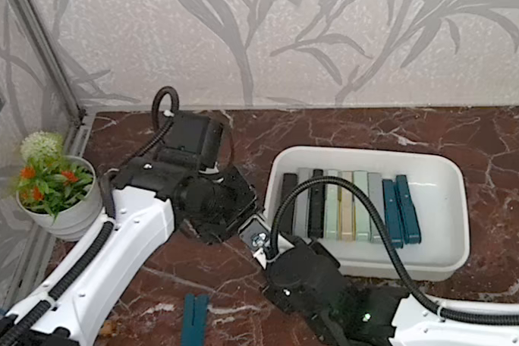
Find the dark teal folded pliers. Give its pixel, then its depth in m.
(194, 306), 0.929 m
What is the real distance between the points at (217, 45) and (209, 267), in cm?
45.3
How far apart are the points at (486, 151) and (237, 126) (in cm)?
53.0
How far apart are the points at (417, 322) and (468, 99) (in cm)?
78.7
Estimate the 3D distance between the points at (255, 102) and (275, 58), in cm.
12.9
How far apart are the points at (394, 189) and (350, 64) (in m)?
0.294
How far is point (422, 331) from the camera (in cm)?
56.6
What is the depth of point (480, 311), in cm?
54.2
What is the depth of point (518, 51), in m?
1.168
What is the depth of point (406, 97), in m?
1.260
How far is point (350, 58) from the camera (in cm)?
117.5
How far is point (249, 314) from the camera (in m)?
0.933
